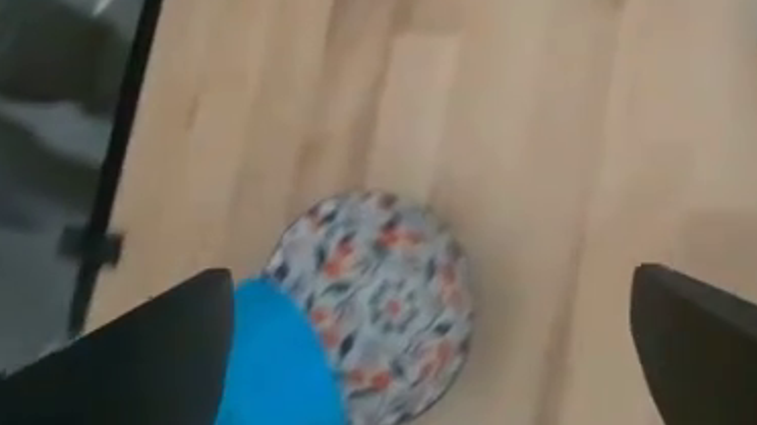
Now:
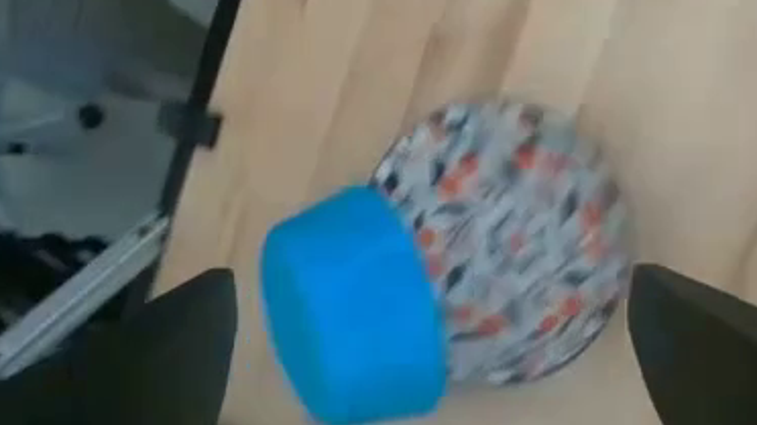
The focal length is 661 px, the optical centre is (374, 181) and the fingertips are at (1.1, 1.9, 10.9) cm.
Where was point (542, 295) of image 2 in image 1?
[419, 347]
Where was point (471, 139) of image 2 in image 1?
[343, 226]
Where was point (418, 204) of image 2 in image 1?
[307, 287]
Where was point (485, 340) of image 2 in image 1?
[377, 394]
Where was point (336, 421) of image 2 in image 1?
out of view
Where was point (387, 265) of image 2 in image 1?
[289, 343]
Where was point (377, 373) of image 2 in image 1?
out of view
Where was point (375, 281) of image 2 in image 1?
[279, 357]
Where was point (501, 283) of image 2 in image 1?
[386, 344]
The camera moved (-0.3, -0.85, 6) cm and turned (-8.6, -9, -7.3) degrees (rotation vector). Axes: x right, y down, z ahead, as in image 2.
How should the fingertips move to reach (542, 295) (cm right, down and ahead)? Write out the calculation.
In image 1: (419, 347)
Lens distortion: small
Corrected for the turn = (419, 347) rotated by (8.6, 9, 7.3) degrees = (507, 258)
Disparity in y = 258 - 295 = -37 px
Pixels from centre = 258 - 181 = 77 px
Depth = (focal length * move down - pixels from centre * move ahead) / disparity = (661 * (-0.85) - 77 * 6) / (-37) = (-561.85 - 462) / (-37) = -1023.85 / (-37) = 27.7 cm
Right of the camera = (x - centre x) * depth / focal length = (542 - 374) * 27.7 / 661 = 7.0 cm
Down from the camera = (y - centre y) * depth / focal length = (295 - 181) * 27.7 / 661 = 4.8 cm
From the fingertips = (right, down, depth) - fingertips = (7.0, 4.8, 27.7) - (1.1, 1.9, 10.9) = (5.9, 2.9, 16.8) cm
If I closed now, would that point be between the fingertips? no
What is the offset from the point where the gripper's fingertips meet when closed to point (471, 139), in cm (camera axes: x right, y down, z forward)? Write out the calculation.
In image 1: (343, 226)
Lens distortion: small
Corrected for the turn = (343, 226) rotated by (8.6, 9, 7.3) degrees = (448, 129)
Disparity in x = 448 - 471 = -23 px
Pixels from centre = 448 - 374 = 74 px
Depth = (focal length * move right - pixels from centre * move ahead) / disparity = (661 * (-0.3) - 74 * 6) / (-23) = (-198.3 - 444) / (-23) = -642.3 / (-23) = 27.9 cm
Right of the camera = (x - centre x) * depth / focal length = (471 - 374) * 27.9 / 661 = 4.1 cm
Down from the camera = (y - centre y) * depth / focal length = (139 - 181) * 27.9 / 661 = -1.8 cm
From the fingertips = (right, down, depth) - fingertips = (4.1, -1.8, 27.9) - (1.1, 1.9, 10.9) = (3.0, -3.7, 17.0) cm
If I closed now, would that point be between the fingertips? no
